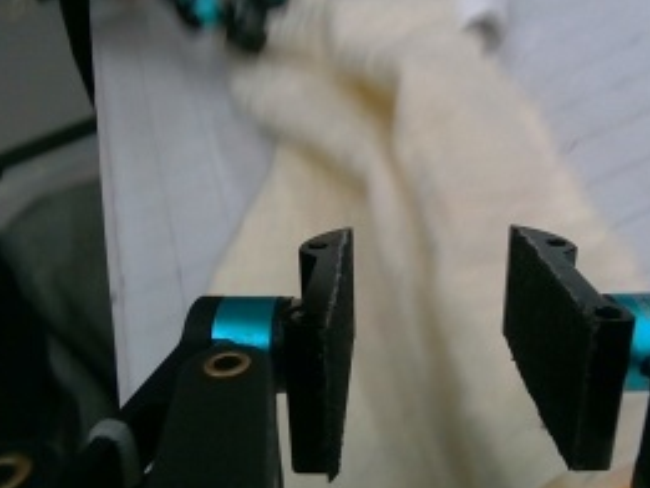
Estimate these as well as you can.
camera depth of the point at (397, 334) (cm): 16.9
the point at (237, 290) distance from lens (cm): 19.7
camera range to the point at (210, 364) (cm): 6.9
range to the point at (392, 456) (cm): 14.7
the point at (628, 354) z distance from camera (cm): 6.6
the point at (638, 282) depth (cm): 15.6
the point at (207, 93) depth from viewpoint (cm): 27.8
